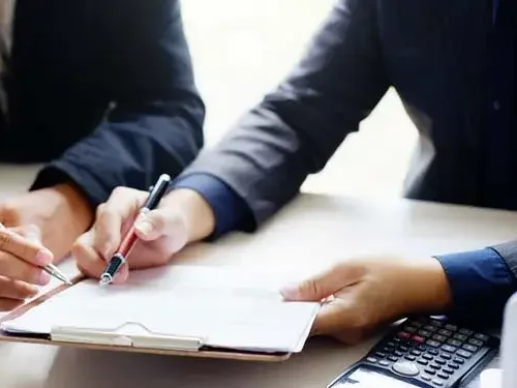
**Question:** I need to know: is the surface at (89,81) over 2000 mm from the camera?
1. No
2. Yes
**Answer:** 1

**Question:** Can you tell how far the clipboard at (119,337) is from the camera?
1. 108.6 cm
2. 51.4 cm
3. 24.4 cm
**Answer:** 1

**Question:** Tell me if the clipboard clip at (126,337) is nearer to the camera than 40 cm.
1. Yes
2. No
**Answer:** 2

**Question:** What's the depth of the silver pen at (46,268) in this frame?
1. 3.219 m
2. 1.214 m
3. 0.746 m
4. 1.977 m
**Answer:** 2

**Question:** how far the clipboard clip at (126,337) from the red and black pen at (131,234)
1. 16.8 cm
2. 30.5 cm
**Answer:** 1

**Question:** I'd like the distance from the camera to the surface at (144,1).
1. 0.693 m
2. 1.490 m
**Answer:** 2

